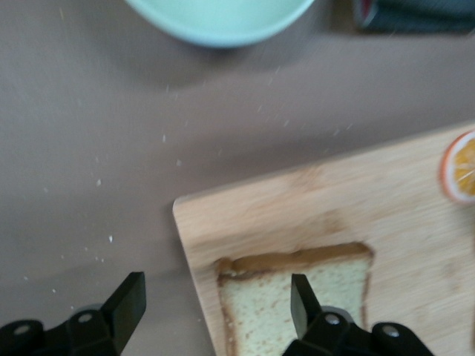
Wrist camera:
> Would the hand remain short of the pale green bowl @ (203, 22) following a 0.04 metres forward move along its axis?
no
> Measured only along the gripper's pointing direction, how far away from the fingertips is the bread @ (253, 282)? No need to be exact.
0.03 metres or so.
> Determine the left-right offset of the pale green bowl @ (203, 22) from the fingertips. No need to be exact.
For the pale green bowl @ (203, 22): 0.01 metres to the left.
> What is the depth gap between the gripper fingertips and the wooden cutting board @ (378, 196), along the approach direction only? No need to be exact.
Approx. 0.06 metres.
> The wooden cutting board @ (378, 196): lateral and vertical shift needed to align the TCP? No need to be exact.
Just 0.12 metres to the right and 0.04 metres up.
